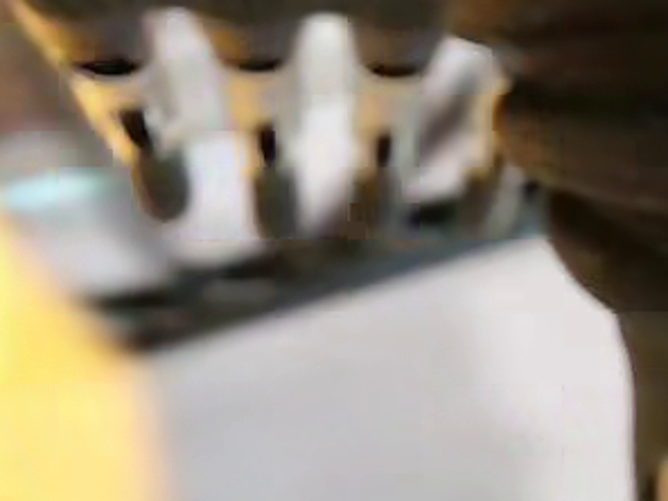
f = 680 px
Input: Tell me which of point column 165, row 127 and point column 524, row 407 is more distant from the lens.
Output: point column 524, row 407
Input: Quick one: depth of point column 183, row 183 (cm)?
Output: 16.0 cm, roughly.
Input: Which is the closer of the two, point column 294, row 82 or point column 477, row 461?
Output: Going with point column 294, row 82.
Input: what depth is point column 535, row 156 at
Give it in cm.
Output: About 7.7 cm.
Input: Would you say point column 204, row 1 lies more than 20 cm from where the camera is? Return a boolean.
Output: false
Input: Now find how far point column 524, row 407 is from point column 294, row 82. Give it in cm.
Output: I get 59.9 cm.
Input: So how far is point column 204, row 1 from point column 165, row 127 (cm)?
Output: Estimated: 6.4 cm.
